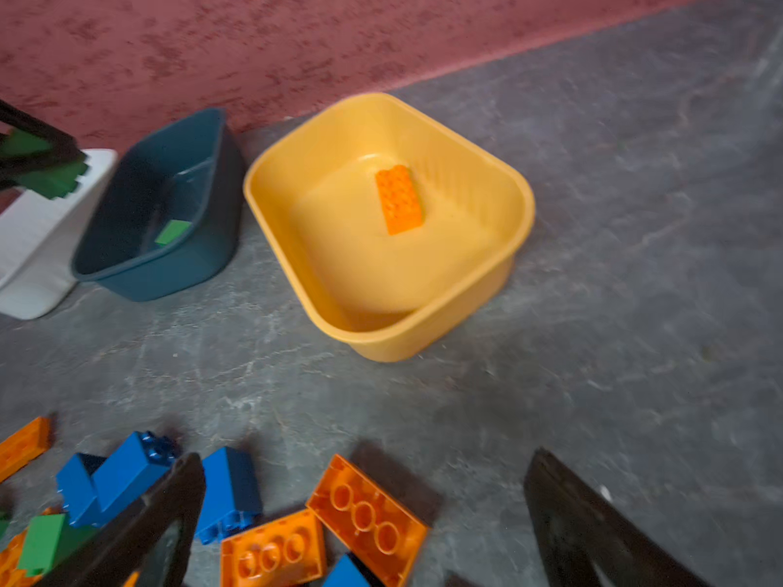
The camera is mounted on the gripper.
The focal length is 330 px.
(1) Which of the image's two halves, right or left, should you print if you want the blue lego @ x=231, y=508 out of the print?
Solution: right
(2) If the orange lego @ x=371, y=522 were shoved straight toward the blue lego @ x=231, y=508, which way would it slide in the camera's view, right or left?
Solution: left
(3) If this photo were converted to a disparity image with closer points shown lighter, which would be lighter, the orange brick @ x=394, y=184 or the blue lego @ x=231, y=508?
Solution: the blue lego
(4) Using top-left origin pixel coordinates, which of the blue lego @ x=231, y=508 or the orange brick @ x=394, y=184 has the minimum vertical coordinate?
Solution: the orange brick
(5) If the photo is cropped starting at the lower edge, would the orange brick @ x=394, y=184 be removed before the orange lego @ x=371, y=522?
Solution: no
